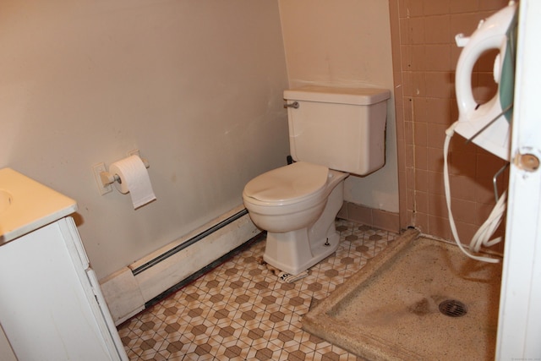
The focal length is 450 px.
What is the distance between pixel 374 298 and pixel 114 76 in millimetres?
1427

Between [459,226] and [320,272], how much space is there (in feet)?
2.26

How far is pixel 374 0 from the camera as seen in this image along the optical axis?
2021 millimetres

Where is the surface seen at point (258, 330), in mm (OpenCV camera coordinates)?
(-50, 616, 1849)

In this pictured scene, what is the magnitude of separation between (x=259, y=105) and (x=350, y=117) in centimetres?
56

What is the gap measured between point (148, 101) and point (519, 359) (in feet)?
5.53

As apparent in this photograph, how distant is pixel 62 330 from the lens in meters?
1.23

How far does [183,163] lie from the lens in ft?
7.12

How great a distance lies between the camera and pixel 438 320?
1.75 m

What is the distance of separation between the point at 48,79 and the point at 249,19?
1.06 meters

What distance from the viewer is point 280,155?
262 cm

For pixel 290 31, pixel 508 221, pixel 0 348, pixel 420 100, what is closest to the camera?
pixel 508 221

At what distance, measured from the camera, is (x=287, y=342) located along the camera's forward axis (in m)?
1.76

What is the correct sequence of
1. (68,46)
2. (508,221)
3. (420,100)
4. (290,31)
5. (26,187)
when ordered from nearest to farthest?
1. (508,221)
2. (26,187)
3. (68,46)
4. (420,100)
5. (290,31)

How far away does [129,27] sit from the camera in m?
1.87

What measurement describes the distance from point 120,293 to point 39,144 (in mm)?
719

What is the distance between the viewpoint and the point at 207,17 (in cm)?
213

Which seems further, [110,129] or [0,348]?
[110,129]

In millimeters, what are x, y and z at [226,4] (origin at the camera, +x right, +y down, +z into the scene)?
(-212, -856, 2199)

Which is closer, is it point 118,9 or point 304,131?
point 118,9

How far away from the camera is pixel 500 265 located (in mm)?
1991

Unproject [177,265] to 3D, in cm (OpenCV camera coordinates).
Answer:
(-45, 40, 215)
